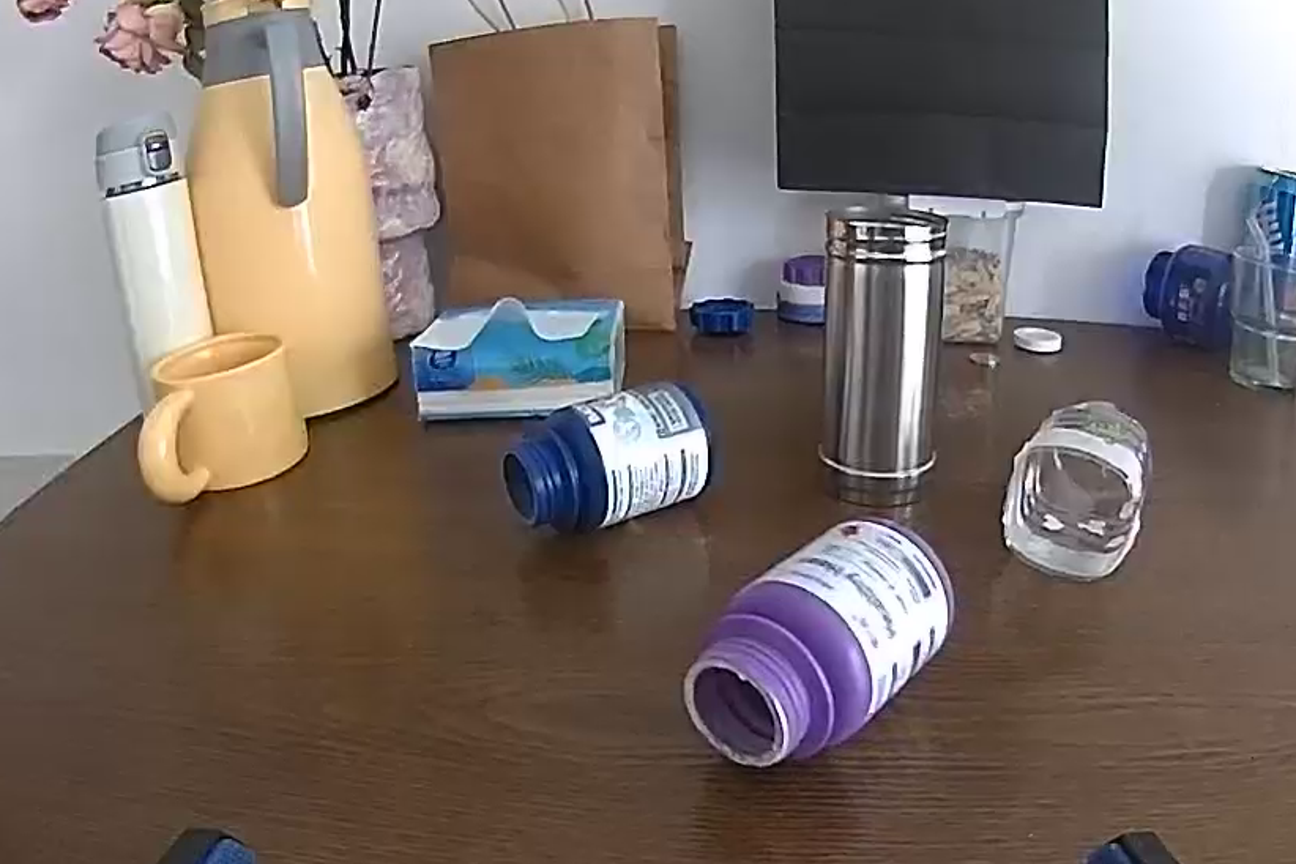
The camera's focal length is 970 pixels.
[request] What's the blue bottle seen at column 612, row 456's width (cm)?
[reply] Around 6.0 centimeters.
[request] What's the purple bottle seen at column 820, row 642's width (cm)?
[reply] Around 6.4 centimeters.
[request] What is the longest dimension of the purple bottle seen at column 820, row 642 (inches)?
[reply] Around 4.2 inches.
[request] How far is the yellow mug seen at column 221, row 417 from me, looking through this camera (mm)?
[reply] Around 531 millimeters.
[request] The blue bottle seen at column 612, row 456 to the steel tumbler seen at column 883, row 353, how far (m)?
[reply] Around 0.146 meters.
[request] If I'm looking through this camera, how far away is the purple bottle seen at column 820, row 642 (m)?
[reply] Around 0.311 meters.
